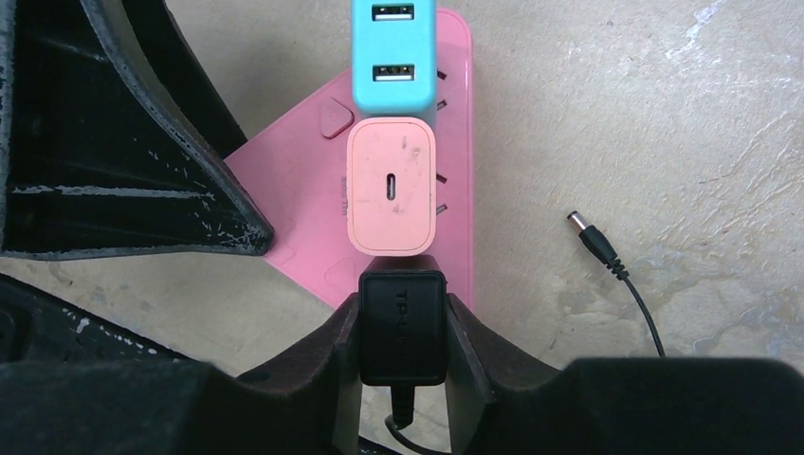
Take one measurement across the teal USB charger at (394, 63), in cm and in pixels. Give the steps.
Real span ~ 2.5 cm
Edge pixels: (352, 63), (435, 63)
Span in pixels = 435 - 352 = 83 px
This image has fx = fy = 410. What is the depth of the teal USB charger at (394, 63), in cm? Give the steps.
Depth = focal length * real span / span in pixels = 410 * 2.5 / 83 = 12.3 cm
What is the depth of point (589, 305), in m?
0.185
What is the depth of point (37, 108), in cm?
10.4
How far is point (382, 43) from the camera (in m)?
0.121
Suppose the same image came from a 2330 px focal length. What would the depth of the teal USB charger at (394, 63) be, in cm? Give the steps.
Depth = focal length * real span / span in pixels = 2330 * 2.5 / 83 = 70.2 cm
